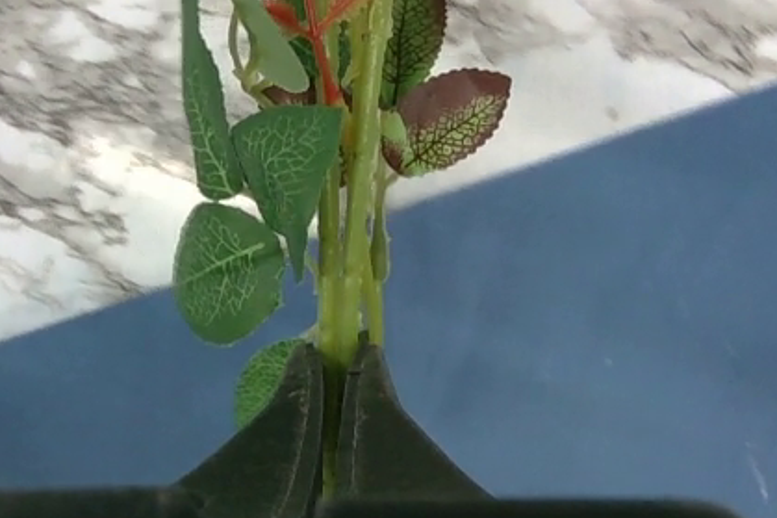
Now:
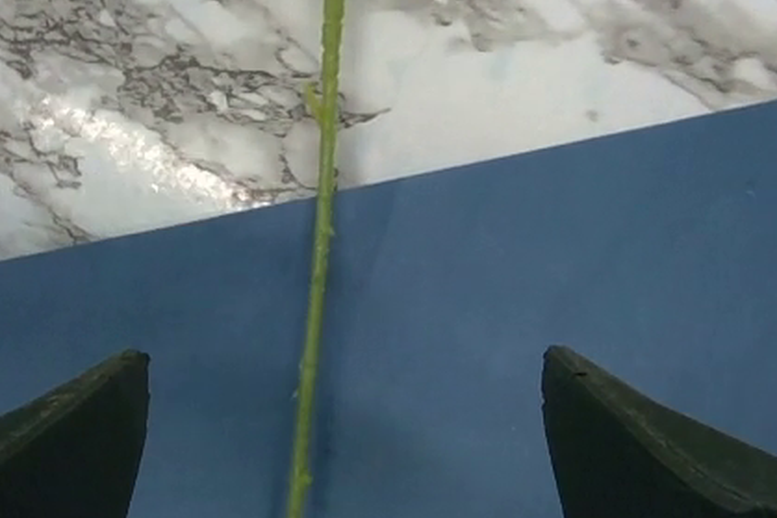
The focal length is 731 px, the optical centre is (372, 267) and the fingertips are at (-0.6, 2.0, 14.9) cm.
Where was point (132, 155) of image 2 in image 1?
[171, 206]
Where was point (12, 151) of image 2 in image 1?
[61, 215]
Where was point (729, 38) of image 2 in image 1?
[747, 16]
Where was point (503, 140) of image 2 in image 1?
[524, 149]
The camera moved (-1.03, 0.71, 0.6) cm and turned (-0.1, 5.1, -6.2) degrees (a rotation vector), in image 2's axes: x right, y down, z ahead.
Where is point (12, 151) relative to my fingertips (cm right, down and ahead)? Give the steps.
Same point in image 1: (61, 215)
Lens distortion: small, but there's too little parallax to triangulate reliably
Estimated depth ≈ 25.1 cm
Right of the camera = (x - centre x) * depth / focal length = (12 - 372) * 25.1 / 731 = -12.4 cm
Down from the camera = (y - centre y) * depth / focal length = (151 - 267) * 25.1 / 731 = -4.0 cm
From the fingertips = (right, down, depth) - fingertips = (-12.4, -4.0, 25.1) - (-0.6, 2.0, 14.9) = (-11.8, -6.0, 10.2) cm
Is that point where the fingertips would close? no
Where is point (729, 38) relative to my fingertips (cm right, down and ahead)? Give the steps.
Same point in image 1: (747, 16)
Lens distortion: small
Corrected for the turn = (747, 16) rotated by (0.1, -5.1, 6.2) degrees = (692, 62)
Disparity in x = 692 - 729 = -37 px
Pixels from centre = 692 - 372 = 320 px
Depth = (focal length * move right - pixels from centre * move ahead) / disparity = (731 * (-1.03) - 320 * 0.6) / (-37) = (-752.93 - 192) / (-37) = -944.93 / (-37) = 25.5 cm
Right of the camera ≈ 12.6 cm
Down from the camera ≈ -8.1 cm
From the fingertips = (right, down, depth) - fingertips = (12.6, -8.1, 25.5) - (-0.6, 2.0, 14.9) = (13.2, -10.1, 10.6) cm
Is that point where the fingertips would close? no
